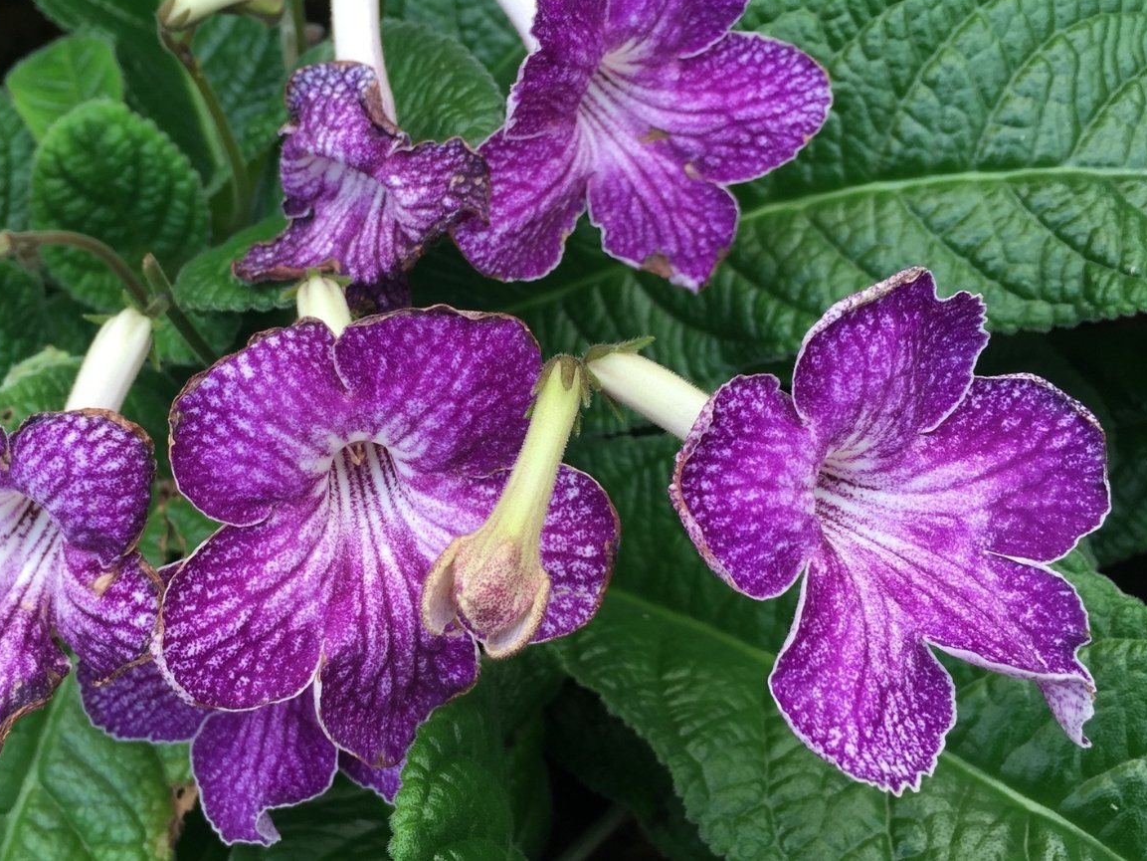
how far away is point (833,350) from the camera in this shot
The camera is 7.1 in from point (833,350).

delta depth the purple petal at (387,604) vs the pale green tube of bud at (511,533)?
Roughly 1.0 in farther from the camera.

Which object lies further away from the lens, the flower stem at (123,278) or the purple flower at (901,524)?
The flower stem is deeper.

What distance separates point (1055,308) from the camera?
That's 8.9 in.

